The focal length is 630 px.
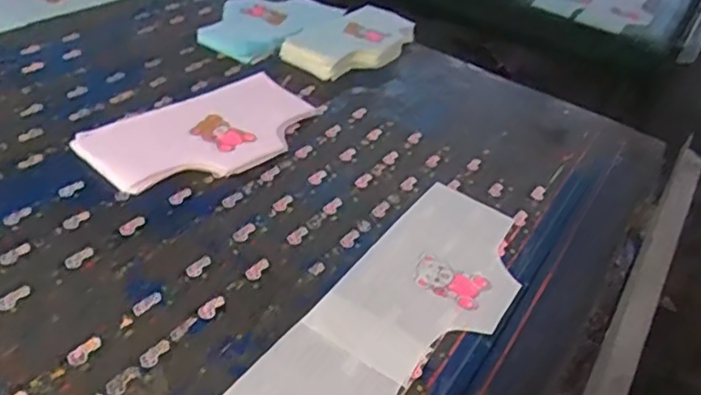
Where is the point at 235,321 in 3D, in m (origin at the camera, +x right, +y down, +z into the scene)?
(-0.117, 0.126, 0.640)

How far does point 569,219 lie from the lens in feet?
3.063

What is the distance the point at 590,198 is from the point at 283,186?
1.485ft

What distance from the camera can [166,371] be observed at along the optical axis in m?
0.584

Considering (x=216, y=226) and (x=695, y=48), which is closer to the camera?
(x=216, y=226)

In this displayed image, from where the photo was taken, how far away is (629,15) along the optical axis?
6.206 feet

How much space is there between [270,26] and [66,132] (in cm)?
50.4

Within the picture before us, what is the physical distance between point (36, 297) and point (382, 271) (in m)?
0.364

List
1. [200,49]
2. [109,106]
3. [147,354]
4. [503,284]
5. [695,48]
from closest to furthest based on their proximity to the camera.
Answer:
[147,354]
[503,284]
[109,106]
[200,49]
[695,48]

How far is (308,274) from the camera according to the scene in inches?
28.14

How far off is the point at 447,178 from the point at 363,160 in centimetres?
12.4

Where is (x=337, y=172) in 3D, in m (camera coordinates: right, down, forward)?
(-0.018, -0.034, 0.882)

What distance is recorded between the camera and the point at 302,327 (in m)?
0.643

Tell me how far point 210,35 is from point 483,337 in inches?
32.36

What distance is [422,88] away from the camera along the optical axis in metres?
1.103

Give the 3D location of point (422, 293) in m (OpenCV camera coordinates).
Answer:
(0.082, 0.109, 0.717)

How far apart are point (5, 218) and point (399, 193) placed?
0.482 metres

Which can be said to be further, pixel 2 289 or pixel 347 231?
pixel 347 231

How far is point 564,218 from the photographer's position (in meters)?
0.929

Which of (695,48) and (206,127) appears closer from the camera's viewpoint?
(206,127)

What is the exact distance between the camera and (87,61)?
1049mm

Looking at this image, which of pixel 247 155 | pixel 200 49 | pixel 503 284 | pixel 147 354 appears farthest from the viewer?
pixel 200 49

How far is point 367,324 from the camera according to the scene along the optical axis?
0.665m
